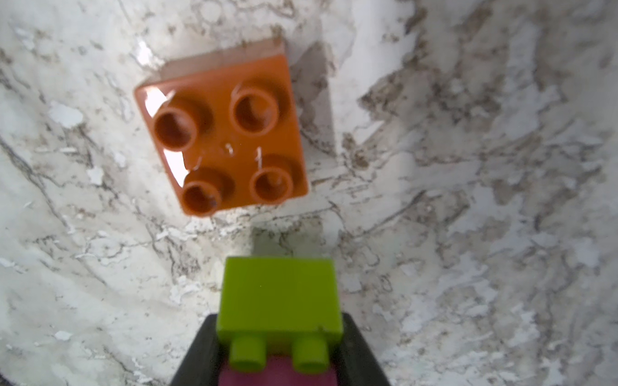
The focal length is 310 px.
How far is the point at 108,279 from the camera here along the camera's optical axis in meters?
0.111

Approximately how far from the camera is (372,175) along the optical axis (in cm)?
9.7

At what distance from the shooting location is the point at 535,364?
6.49 inches

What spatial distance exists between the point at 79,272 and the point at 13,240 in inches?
0.94

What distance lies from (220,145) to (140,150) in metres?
0.037

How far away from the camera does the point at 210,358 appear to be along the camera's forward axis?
78 millimetres

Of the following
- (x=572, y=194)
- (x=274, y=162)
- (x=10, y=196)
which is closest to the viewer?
(x=274, y=162)

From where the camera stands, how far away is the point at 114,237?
0.101m

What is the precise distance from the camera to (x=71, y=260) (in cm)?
10.4

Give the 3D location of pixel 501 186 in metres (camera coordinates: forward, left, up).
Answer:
(0.104, -0.059, 0.003)

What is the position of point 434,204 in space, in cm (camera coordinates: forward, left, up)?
(10.6, -3.9, -0.3)

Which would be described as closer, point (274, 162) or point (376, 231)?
point (274, 162)

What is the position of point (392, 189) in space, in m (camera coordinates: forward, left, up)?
(0.101, -0.025, 0.002)

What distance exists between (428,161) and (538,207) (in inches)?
1.68

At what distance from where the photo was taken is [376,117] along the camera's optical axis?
0.086 meters

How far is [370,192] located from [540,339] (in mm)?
112

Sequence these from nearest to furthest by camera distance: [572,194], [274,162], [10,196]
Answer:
[274,162]
[10,196]
[572,194]

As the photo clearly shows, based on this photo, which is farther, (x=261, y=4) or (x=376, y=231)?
(x=376, y=231)

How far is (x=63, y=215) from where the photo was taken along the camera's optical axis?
0.306 ft

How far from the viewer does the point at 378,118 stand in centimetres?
8.6

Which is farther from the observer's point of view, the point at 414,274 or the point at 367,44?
the point at 414,274

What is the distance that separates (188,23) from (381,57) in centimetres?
4.8

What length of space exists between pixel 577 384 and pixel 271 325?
0.588 ft
